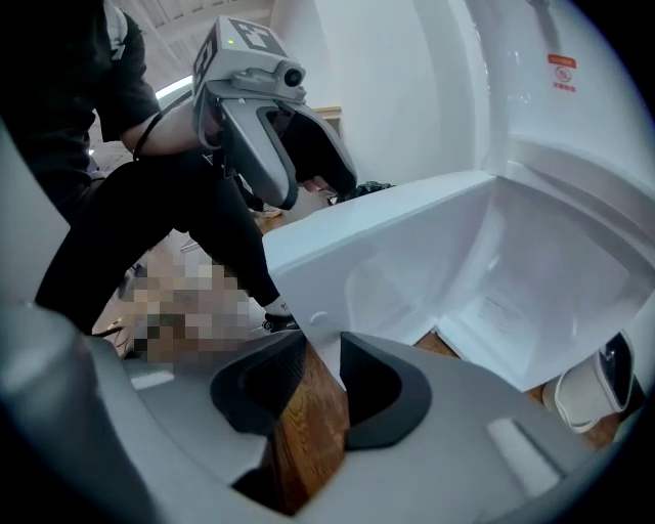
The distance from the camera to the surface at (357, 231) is 0.079 meters.
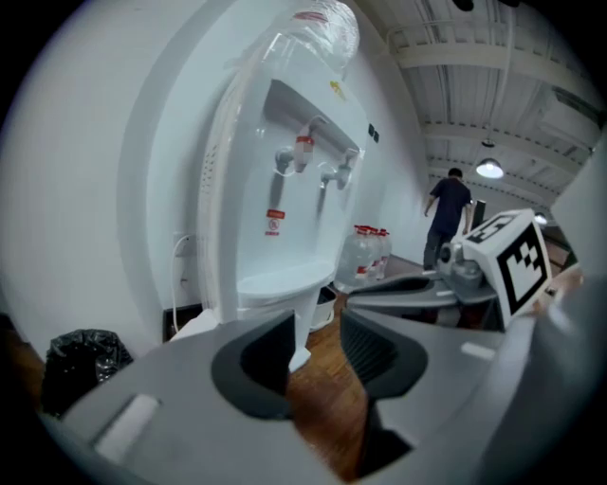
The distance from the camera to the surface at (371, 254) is 0.940 meters.
